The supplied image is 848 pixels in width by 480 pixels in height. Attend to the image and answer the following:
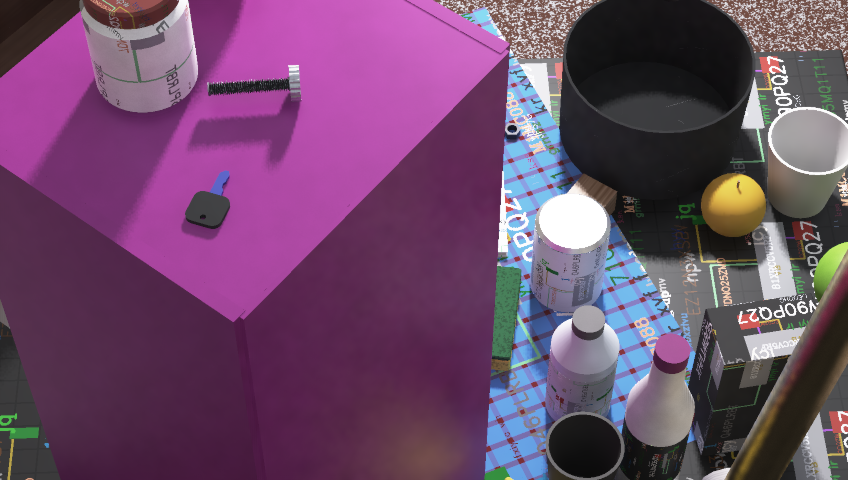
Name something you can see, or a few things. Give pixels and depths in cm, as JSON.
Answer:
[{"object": "key", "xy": [209, 205], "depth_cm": 115.9}, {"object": "pot", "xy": [654, 89], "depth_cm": 201.3}]

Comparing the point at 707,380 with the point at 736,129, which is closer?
the point at 707,380

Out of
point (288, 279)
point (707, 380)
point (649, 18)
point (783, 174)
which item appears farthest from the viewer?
point (649, 18)

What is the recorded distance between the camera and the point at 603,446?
5.512 ft

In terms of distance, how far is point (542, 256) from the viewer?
178.4 cm

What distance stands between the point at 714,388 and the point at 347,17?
1.926 feet

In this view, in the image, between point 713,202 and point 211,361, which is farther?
point 713,202

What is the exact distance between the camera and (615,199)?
74.92 inches

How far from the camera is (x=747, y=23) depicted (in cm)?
333.7

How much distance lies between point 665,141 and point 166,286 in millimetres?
823

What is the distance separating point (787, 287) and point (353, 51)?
77.1 cm

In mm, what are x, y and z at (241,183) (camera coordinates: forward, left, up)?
(1174, 118, 36)

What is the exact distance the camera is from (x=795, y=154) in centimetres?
192.8

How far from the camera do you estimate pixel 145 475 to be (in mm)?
1431

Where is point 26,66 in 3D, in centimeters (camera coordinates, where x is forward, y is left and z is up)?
(123.2, 26.9, 11.8)

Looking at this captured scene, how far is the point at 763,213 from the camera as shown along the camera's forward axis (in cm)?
187.1

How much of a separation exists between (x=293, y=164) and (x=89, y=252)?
14.5cm

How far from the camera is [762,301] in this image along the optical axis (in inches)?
65.07
